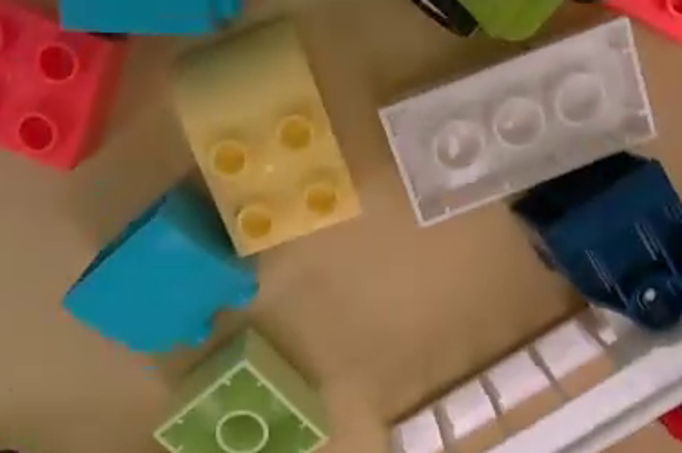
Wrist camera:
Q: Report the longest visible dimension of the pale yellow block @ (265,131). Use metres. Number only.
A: 0.053
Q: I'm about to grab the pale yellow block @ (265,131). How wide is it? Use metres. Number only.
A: 0.033
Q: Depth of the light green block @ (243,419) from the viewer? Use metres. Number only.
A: 0.189
